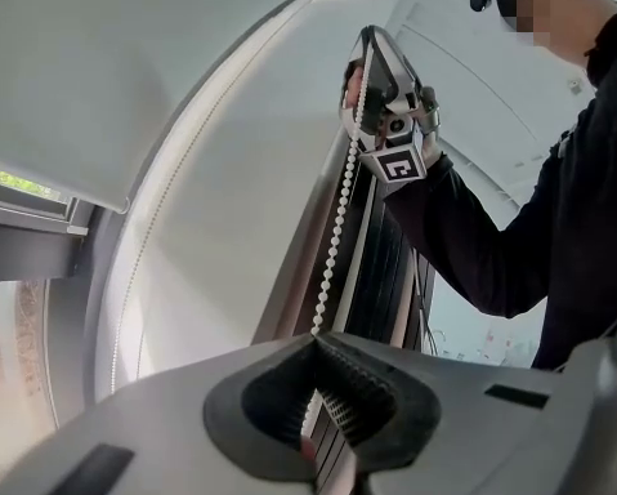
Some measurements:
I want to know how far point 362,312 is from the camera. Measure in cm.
about 42.5 cm

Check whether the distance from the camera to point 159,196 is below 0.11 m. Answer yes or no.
no

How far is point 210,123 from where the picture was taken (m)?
about 0.252 m

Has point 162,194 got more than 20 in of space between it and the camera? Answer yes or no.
no

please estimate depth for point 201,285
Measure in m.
about 0.242 m

